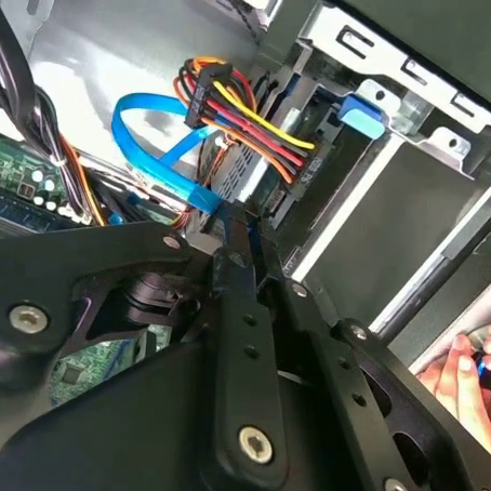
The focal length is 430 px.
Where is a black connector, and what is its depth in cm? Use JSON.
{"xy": [216, 70], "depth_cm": 15.5}
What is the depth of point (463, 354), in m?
0.406
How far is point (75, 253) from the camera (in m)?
0.092
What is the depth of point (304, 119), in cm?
16.9
